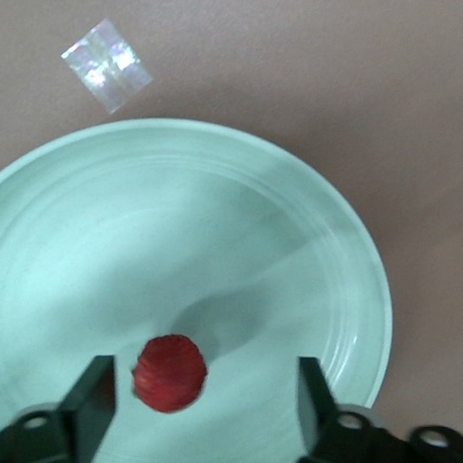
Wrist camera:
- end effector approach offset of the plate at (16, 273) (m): 0.030
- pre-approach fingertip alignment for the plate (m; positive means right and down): (-0.085, -0.032)
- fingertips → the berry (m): 0.029
